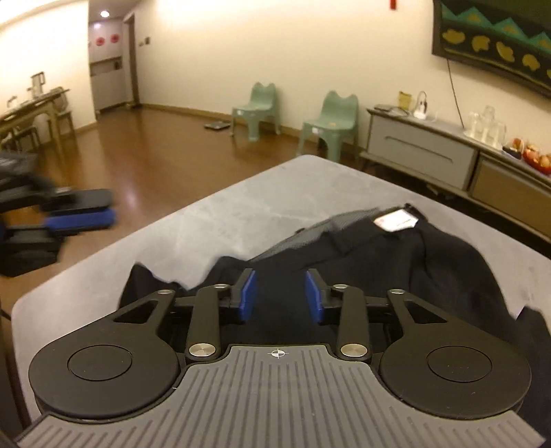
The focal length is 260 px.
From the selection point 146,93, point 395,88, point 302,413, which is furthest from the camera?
point 146,93

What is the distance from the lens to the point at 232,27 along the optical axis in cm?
233.2

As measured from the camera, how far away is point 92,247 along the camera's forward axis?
1.143m

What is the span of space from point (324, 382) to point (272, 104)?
2592mm

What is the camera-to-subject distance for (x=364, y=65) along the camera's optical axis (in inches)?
62.99

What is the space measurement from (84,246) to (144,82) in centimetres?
461.6

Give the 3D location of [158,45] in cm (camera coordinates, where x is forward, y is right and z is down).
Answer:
(365.6, -235.0, -334.3)

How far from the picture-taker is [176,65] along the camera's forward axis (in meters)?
3.455

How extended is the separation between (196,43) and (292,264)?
12.654ft

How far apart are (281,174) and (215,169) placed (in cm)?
141.9

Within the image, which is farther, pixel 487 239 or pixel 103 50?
pixel 103 50

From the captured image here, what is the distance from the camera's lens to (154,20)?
335.3cm

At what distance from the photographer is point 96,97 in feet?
11.929

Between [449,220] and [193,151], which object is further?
[193,151]

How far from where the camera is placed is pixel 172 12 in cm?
297.6

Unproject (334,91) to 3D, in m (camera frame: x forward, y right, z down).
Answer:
(1.877, 0.428, -1.053)

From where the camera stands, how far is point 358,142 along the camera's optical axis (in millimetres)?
1880

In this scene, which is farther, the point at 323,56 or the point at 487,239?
the point at 323,56

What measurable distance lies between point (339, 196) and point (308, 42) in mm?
1998

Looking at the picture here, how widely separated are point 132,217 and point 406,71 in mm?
2021

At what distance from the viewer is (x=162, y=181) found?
1.757 m

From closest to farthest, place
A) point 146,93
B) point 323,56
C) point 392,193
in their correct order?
point 392,193, point 323,56, point 146,93

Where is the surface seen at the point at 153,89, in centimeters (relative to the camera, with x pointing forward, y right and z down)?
(431.2, -262.1, -268.5)
